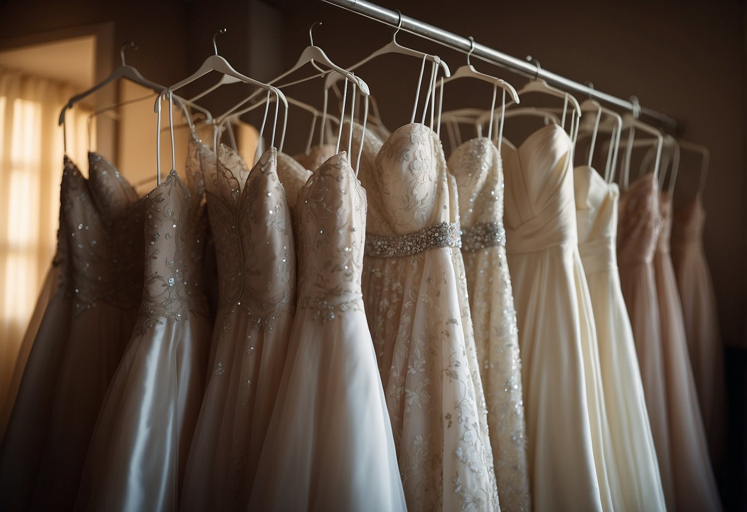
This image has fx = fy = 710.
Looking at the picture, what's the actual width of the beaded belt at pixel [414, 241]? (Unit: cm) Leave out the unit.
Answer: 5
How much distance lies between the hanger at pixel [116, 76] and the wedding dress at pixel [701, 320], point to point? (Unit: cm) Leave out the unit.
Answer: 199
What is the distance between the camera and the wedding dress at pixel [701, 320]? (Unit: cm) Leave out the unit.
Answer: 240
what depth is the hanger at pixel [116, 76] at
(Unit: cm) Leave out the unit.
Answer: 188
